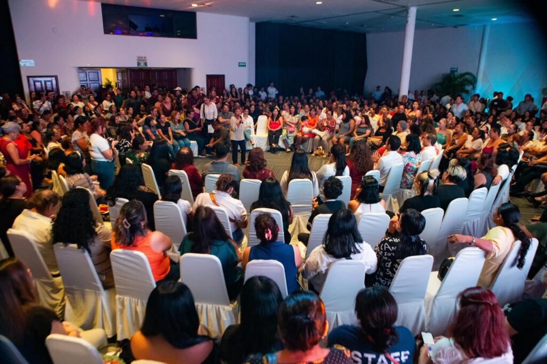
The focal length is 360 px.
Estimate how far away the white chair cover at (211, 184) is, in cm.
469.5
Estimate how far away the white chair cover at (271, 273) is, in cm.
242.8
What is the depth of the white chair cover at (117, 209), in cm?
389.4
